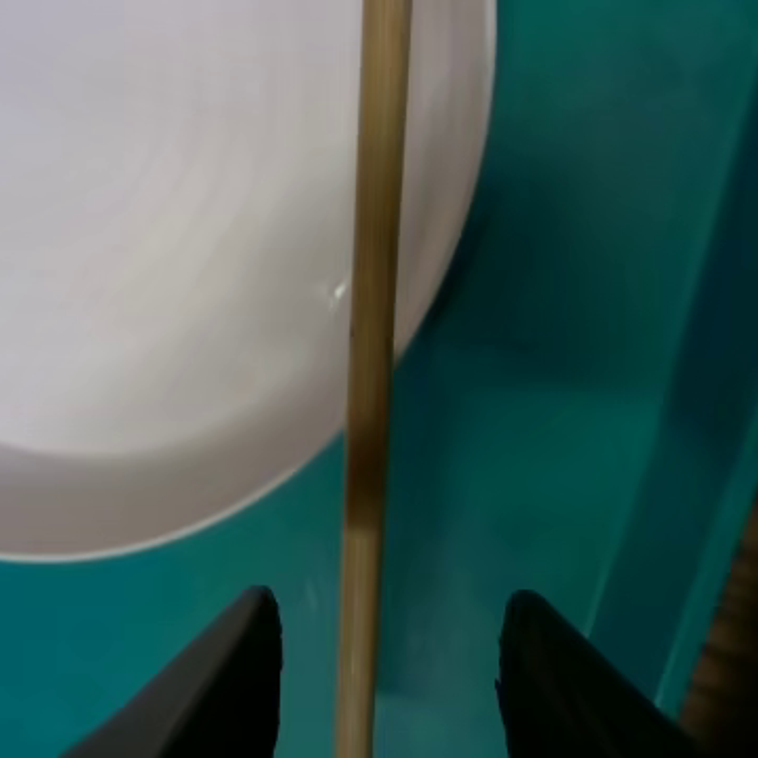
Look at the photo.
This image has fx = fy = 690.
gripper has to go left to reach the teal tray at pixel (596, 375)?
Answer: no
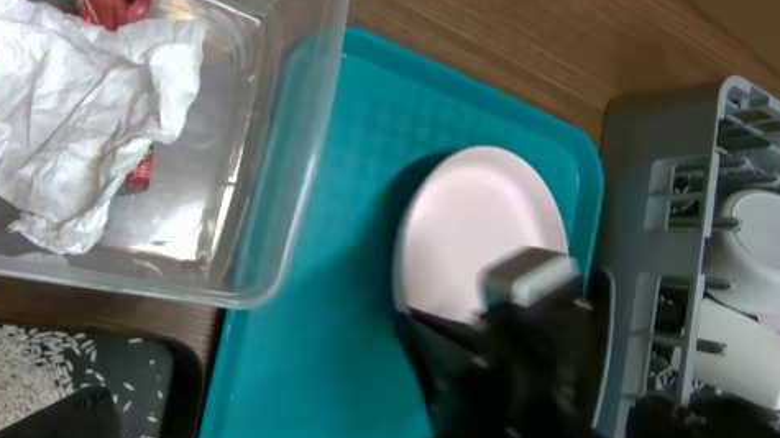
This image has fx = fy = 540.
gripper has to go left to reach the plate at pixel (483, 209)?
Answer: no
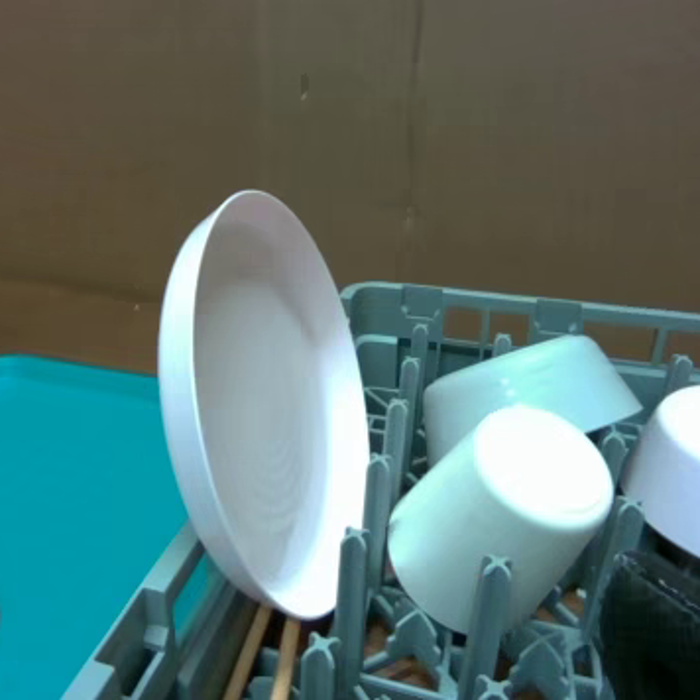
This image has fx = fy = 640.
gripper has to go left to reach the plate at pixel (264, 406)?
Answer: yes
